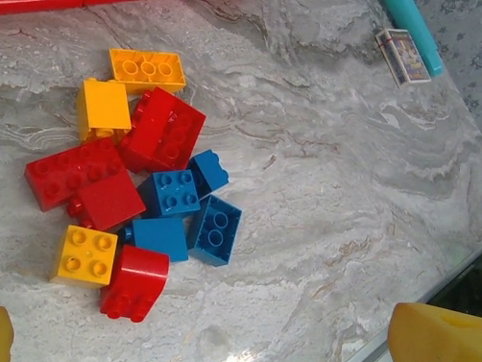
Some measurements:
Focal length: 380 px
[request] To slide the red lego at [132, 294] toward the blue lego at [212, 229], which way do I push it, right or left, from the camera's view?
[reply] right
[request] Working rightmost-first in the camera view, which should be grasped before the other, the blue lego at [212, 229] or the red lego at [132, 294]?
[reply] the blue lego
